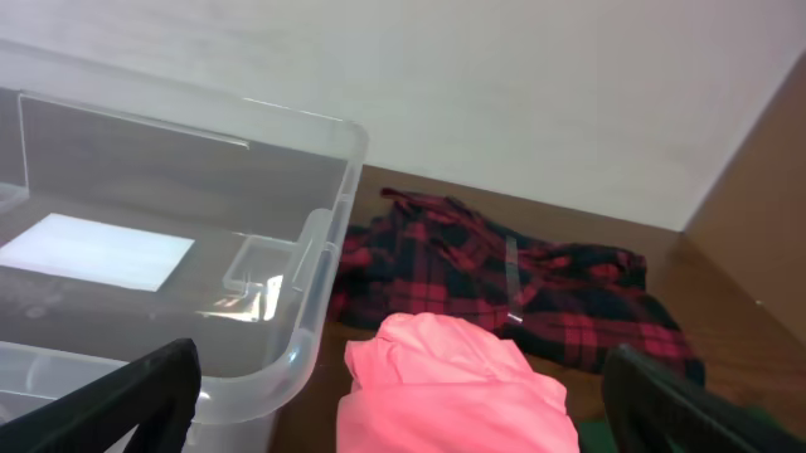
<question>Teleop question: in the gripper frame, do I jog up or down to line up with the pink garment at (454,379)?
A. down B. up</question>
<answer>A. down</answer>
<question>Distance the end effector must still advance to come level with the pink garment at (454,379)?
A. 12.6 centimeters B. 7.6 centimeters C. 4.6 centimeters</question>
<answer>A. 12.6 centimeters</answer>
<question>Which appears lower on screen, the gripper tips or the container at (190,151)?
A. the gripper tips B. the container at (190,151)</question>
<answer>A. the gripper tips</answer>
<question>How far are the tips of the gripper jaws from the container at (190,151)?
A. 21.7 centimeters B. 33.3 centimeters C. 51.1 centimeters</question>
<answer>B. 33.3 centimeters</answer>
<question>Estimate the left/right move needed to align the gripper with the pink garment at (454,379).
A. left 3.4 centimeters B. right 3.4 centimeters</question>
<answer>B. right 3.4 centimeters</answer>
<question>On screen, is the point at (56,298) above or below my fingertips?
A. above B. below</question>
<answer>A. above</answer>
